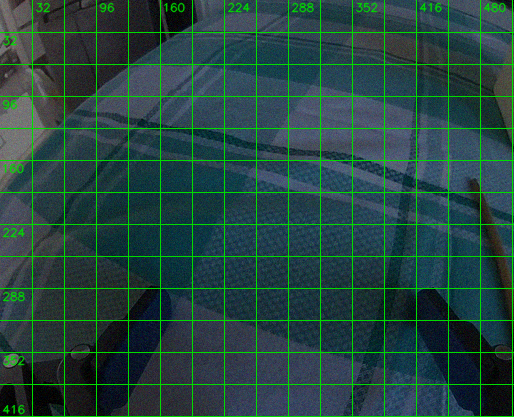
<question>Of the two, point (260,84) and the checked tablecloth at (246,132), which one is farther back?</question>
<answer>point (260,84)</answer>
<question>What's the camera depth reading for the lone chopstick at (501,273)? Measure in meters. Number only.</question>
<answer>0.100</answer>
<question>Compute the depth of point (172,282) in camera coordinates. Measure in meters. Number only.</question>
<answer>0.120</answer>
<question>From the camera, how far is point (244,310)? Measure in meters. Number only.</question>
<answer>0.110</answer>
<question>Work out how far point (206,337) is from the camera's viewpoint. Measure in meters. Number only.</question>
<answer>0.104</answer>
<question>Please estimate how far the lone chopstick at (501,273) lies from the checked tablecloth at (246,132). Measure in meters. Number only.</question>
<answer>0.163</answer>
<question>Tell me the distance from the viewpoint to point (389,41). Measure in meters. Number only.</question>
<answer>0.255</answer>
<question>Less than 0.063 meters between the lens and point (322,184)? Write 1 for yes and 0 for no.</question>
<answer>0</answer>
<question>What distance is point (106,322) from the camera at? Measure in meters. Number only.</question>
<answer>0.110</answer>
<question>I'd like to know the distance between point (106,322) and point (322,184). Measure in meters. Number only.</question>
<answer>0.124</answer>
